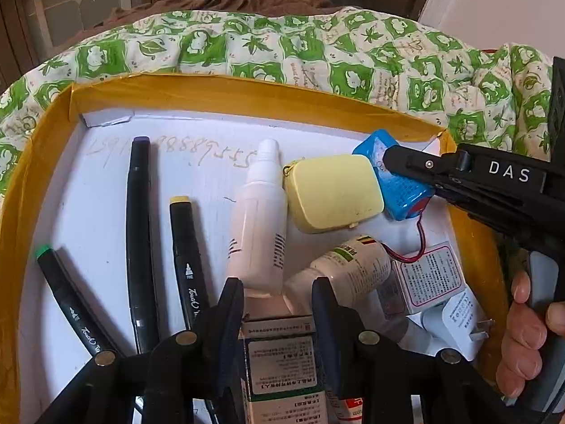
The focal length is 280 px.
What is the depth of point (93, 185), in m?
0.152
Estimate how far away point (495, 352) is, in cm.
13.3
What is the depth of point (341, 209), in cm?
16.5
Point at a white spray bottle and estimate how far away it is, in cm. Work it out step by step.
Position in the image: (259, 225)
Edge pixels: (232, 214), (287, 218)
Size in the image = √((287 - 232)² + (218 - 214)²) = 55 px
True size ≈ 2.9 cm
Distance = focal length · true size / size in the image = 280 · 2.9 / 55 = 14.8 cm
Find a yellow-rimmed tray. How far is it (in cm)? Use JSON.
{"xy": [241, 94], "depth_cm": 17.8}
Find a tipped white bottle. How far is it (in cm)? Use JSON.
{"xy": [349, 274], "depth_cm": 12.5}
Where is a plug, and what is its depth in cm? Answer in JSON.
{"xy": [465, 323], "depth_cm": 14.2}
